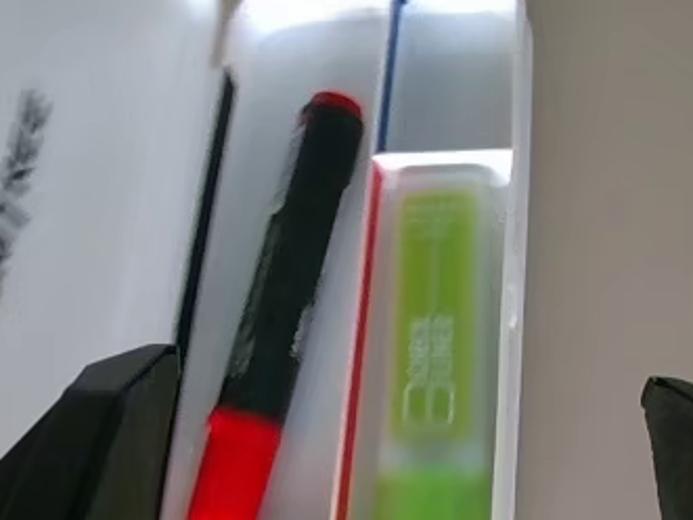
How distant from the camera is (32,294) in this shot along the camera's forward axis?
18.6 centimetres

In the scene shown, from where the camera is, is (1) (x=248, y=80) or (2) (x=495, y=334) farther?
(1) (x=248, y=80)

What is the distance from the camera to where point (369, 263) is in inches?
8.65

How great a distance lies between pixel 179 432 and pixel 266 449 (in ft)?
0.097

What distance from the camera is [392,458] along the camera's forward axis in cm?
18.8

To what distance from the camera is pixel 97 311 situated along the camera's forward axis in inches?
7.97

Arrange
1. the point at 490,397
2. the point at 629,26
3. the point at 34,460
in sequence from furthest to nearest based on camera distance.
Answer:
the point at 629,26 → the point at 490,397 → the point at 34,460

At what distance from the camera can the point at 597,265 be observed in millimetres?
212

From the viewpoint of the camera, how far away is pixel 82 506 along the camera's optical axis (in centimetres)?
8.3

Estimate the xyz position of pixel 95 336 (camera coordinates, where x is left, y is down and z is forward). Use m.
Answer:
(0.061, 0.019, 0.200)

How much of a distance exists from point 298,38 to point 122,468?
0.616 feet

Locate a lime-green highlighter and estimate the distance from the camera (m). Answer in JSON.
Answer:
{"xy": [434, 403], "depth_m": 0.190}

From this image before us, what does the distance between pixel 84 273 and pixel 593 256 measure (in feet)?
0.416

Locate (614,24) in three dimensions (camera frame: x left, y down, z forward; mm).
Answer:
(-76, -66, 244)

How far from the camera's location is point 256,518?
0.646 feet

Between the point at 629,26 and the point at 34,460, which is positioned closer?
the point at 34,460

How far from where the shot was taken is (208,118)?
249 millimetres

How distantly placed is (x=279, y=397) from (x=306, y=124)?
77mm
